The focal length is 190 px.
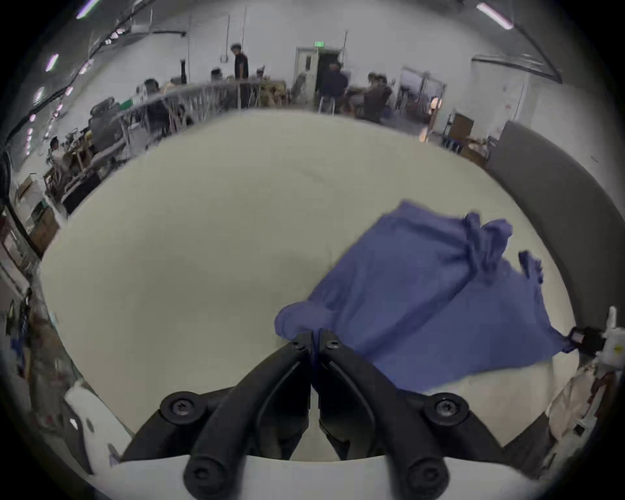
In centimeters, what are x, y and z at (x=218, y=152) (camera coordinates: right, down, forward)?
(-27.3, -28.5, 44.5)

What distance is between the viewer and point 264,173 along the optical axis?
1.221ft

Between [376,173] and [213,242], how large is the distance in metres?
0.401

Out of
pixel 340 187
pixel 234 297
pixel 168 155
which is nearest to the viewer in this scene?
pixel 234 297

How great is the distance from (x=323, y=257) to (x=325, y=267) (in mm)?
15

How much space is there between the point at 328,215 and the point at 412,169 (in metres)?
0.402

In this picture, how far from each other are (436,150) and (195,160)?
113.8 cm

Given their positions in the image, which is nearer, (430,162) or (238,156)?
(238,156)

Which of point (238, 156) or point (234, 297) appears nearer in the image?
point (234, 297)

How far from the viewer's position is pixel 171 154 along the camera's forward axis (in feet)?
1.481

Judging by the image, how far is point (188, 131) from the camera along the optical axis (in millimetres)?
637

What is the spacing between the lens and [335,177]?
384mm

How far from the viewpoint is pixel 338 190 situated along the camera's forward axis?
0.352 meters

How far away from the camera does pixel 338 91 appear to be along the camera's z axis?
107.59 inches

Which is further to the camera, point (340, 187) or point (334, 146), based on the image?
point (334, 146)

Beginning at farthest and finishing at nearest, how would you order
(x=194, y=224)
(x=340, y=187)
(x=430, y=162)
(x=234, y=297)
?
(x=430, y=162)
(x=340, y=187)
(x=194, y=224)
(x=234, y=297)

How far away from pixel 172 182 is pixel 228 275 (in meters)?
0.329

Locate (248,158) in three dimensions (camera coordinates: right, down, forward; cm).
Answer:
(-16.3, -23.4, 41.7)

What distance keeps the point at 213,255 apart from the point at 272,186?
18.2 centimetres

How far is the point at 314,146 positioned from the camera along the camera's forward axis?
498 millimetres

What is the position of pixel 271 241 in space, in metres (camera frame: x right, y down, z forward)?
(-0.057, -0.013, 0.254)

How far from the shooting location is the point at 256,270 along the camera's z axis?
22.3cm

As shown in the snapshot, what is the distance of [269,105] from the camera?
11.548 ft
